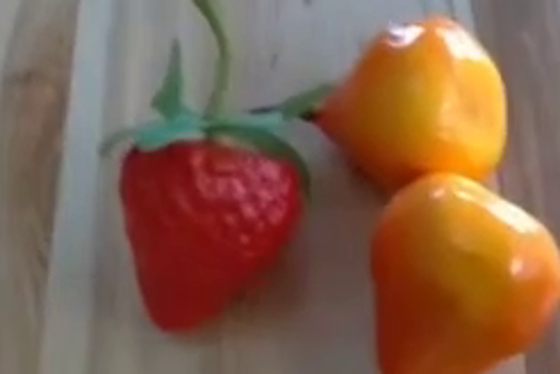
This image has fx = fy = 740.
Query: If someone viewed this photo upside down, would the strawberry seen at 215,176 look higher than the small glossy orange-yellow toy fruit seen at 413,115 to them?
Result: yes
Query: Seen from the reverse side of a transparent slide of this photo, which side of the strawberry seen at 215,176 is the small glossy orange-yellow toy fruit seen at 413,115 on: left or right?
Result: left
Query: Reading the image line by line, starting at the top like a page of text, which of the small glossy orange-yellow toy fruit seen at 413,115 or the strawberry seen at 215,176 comes later?
Result: the strawberry
